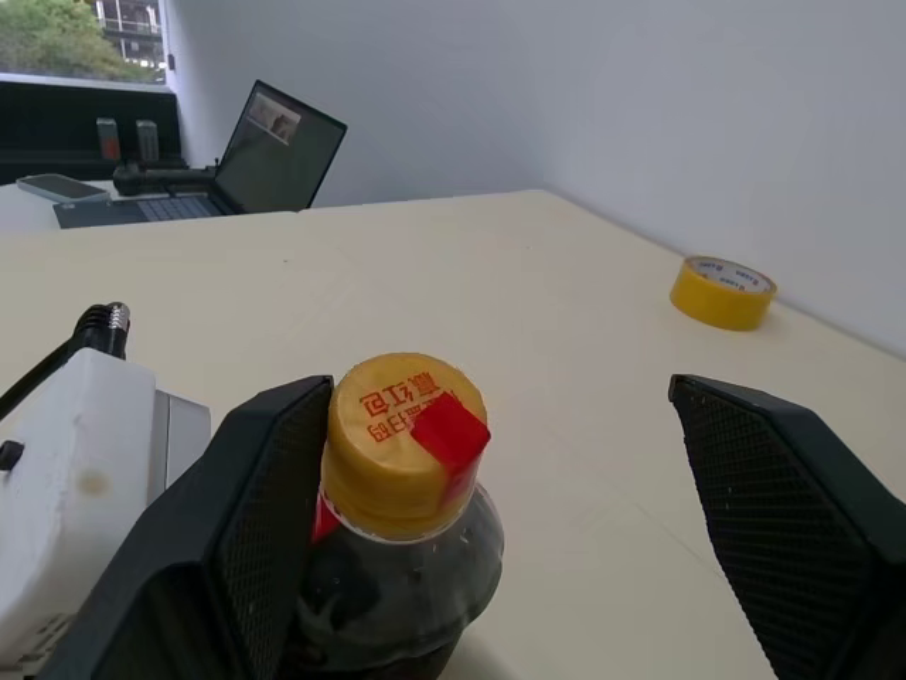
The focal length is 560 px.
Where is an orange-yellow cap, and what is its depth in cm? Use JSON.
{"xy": [385, 480], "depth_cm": 9.1}
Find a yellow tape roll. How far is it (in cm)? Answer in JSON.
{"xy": [722, 293], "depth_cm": 49.5}
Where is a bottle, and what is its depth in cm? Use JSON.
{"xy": [404, 565], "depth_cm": 11.4}
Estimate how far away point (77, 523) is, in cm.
8.0
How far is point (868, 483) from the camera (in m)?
0.065
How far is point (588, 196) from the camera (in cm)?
73.7
